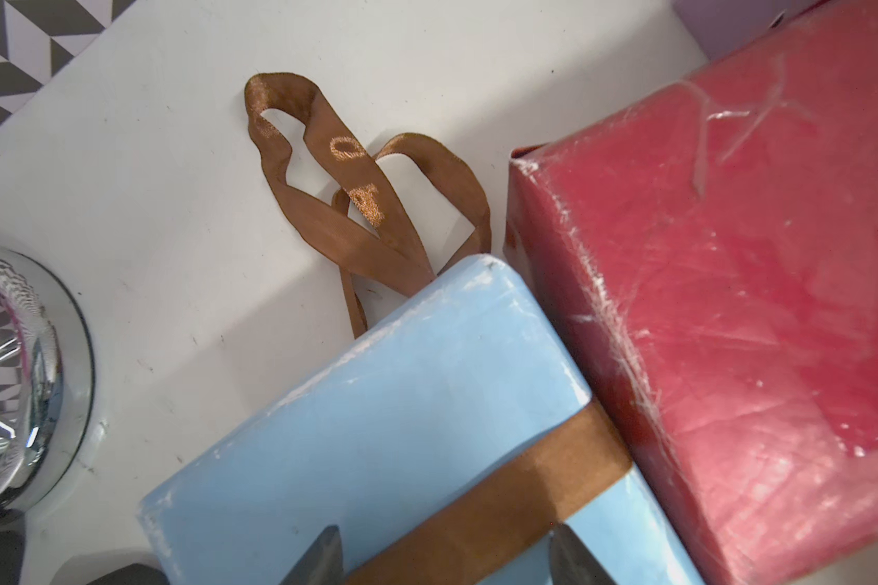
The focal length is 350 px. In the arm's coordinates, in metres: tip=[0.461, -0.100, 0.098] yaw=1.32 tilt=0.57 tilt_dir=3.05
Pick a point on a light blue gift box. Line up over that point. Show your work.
Light blue gift box: at (459, 379)
Spot straight below the gripper: (418, 524)
Gap right in the picture ≈ 0.011 m
Gap up in the picture ≈ 0.036 m
Picture right, in the arm's axes = (cos(yaw), sin(yaw)) = (cos(1.32), sin(1.32)) = (0.248, 0.969)
Picture up, in the arm's axes = (-sin(yaw), cos(yaw)) = (-0.969, 0.248)
Move = gap right × picture right + gap up × picture up = 0.011 × (0.248, 0.969) + 0.036 × (-0.969, 0.248) = (-0.032, 0.020) m
Goal = tip + move = (0.461, -0.100) + (-0.032, 0.020) = (0.429, -0.080) m
Length of the move = √((-0.032)² + 0.020²) = 0.038 m
Lined up before moving (within 0.02 m)? 0.038 ≥ 0.02, so no
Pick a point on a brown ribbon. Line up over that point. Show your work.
Brown ribbon: at (386, 257)
Spot straight below the gripper: (418, 524)
Gap right in the picture ≈ -0.022 m
Gap up in the picture ≈ 0.088 m
Picture right, in the arm's axes = (cos(yaw), sin(yaw)) = (cos(1.32), sin(1.32)) = (0.248, 0.969)
Picture up, in the arm's axes = (-sin(yaw), cos(yaw)) = (-0.969, 0.248)
Move = gap right × picture right + gap up × picture up = -0.022 × (0.248, 0.969) + 0.088 × (-0.969, 0.248) = (-0.091, 0.001) m
Goal = tip + move = (0.461, -0.100) + (-0.091, 0.001) = (0.370, -0.099) m
Length of the move = √((-0.091)² + 0.001²) = 0.091 m
Lined up before moving (within 0.02 m)? 0.091 ≥ 0.02, so no
